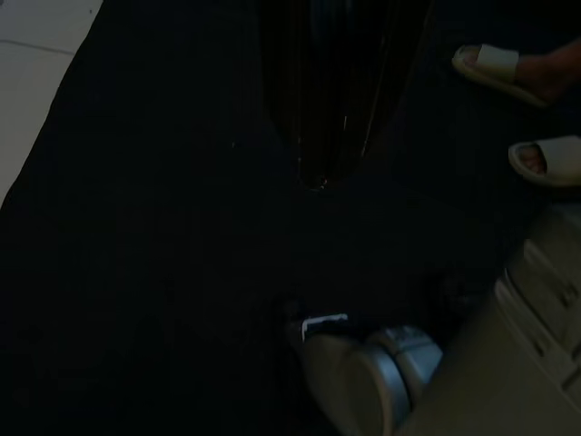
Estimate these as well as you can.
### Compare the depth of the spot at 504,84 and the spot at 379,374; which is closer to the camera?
the spot at 379,374

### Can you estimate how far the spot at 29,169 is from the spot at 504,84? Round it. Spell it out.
one hundred nine centimetres

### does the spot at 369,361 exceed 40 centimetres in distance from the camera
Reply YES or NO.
NO

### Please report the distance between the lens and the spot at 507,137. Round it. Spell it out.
eighty-nine centimetres

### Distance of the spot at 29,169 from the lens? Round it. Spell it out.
sixty-five centimetres

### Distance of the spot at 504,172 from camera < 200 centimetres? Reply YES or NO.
YES

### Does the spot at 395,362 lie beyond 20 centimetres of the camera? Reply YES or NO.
YES

